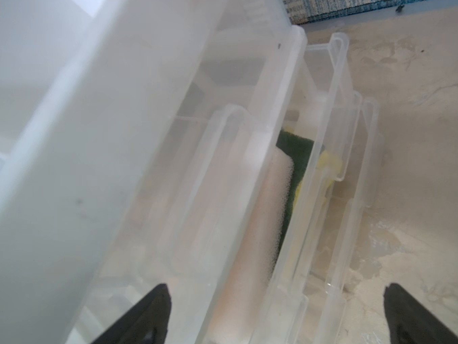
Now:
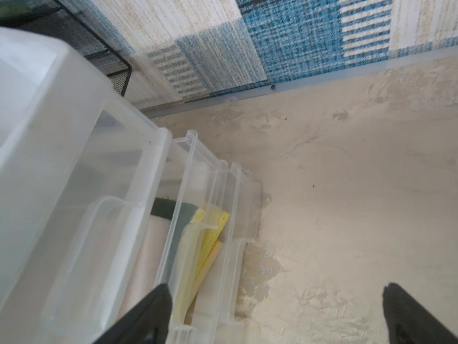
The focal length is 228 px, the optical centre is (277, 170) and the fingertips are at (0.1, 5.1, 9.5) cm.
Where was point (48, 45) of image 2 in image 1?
out of view
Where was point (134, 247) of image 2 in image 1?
[257, 182]
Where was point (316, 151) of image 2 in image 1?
out of view
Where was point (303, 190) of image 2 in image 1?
[444, 151]
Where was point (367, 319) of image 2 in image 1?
out of view
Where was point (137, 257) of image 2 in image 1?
[258, 196]
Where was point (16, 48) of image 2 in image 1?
out of view
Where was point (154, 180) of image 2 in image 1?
[285, 97]
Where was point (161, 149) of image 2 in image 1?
[295, 56]
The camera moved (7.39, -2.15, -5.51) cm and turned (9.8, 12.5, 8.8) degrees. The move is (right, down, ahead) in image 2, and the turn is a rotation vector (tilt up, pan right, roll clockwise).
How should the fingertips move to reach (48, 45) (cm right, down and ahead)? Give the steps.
Same point in image 1: out of view, so can't triangulate
Estimated depth ≈ 15.4 cm
Right of the camera ≈ -15.5 cm
Down from the camera ≈ -7.9 cm
From the fingertips = (right, down, depth) - fingertips = (-15.5, -7.9, 15.4) - (0.1, 5.1, 9.5) = (-15.6, -13.0, 5.9) cm
Is that point where the fingertips would close? no
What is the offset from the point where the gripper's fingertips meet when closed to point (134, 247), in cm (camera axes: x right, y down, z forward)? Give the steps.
Same point in image 1: (257, 182)
Lens distortion: small
Corrected for the turn = (257, 182) rotated by (-9.8, -12.5, -8.8) degrees = (209, 230)
Disparity in x = 209 - 134 = 75 px
Pixels from centre = 209 - 277 = -68 px
Depth = (focal length * move right - pixels from centre * move ahead) / disparity = (228 * 7.39 - (-68) * (-5.51)) / 75 = (1684.92 - 374.68) / 75 = 1310.24 / 75 = 17.5 cm
Right of the camera ≈ -11.0 cm
Down from the camera ≈ 5.6 cm
From the fingertips = (right, down, depth) - fingertips = (-11.0, 5.6, 17.5) - (0.1, 5.1, 9.5) = (-11.1, 0.5, 8.0) cm
Is that point where the fingertips would close? no
